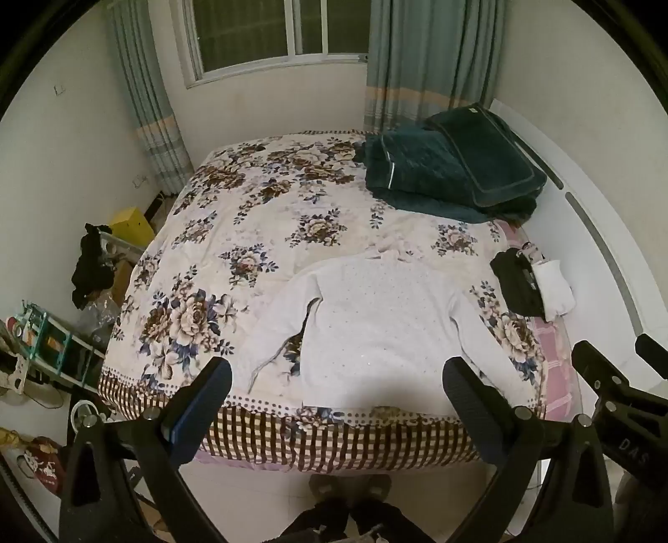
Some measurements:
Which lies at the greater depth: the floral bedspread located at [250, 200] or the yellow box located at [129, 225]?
The yellow box.

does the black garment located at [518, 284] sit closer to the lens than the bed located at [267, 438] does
No.

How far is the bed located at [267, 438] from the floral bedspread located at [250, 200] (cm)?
~99.4 centimeters.

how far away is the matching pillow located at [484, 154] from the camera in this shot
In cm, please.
~92.0 centimeters.

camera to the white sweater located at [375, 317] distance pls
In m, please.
~0.798 meters.

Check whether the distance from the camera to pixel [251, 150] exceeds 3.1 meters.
No.

